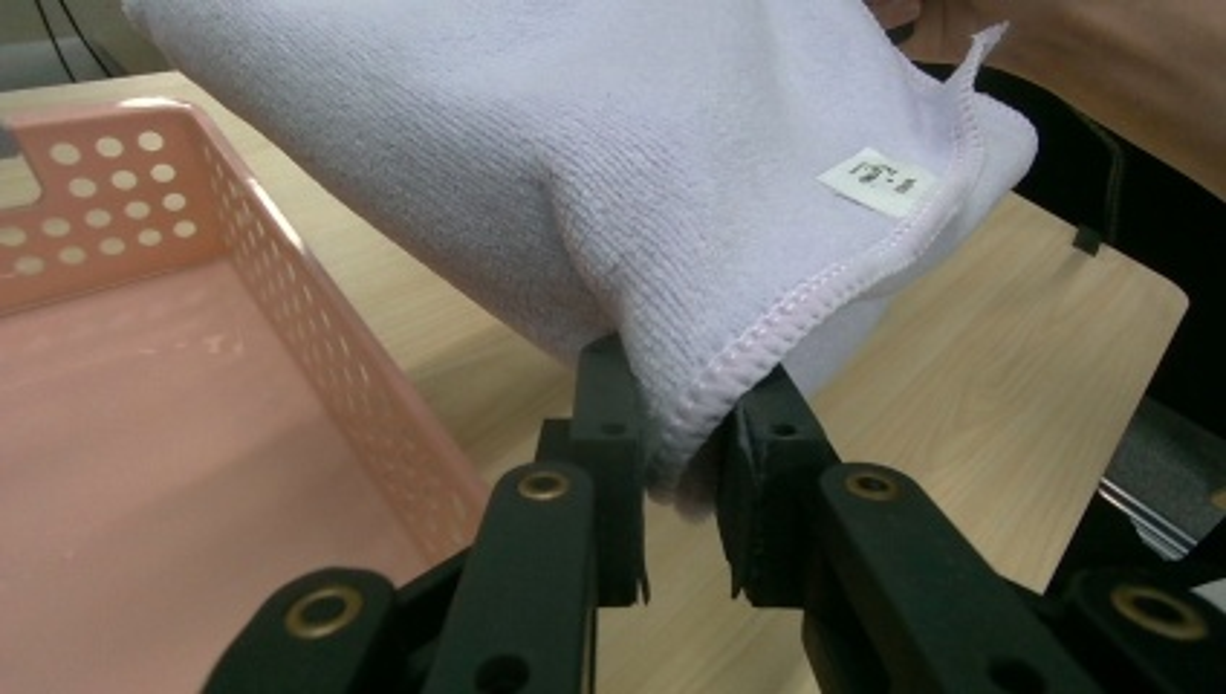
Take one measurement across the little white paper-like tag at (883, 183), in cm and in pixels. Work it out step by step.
Actual size: about 1.8 cm
Endpoints: (837, 165), (926, 200)
Apparent size = sqrt((926 - 837)^2 + (200 - 165)^2) = 96 px
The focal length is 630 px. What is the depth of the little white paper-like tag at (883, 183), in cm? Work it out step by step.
Distance = focal length * actual size / apparent size = 630 * 1.8 / 96 = 11.8 cm
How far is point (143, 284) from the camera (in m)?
0.308
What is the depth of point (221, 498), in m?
0.247
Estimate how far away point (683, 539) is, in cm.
27.8
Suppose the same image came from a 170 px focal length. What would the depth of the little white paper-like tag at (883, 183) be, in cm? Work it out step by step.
Distance = focal length * actual size / apparent size = 170 * 1.8 / 96 = 3.2 cm
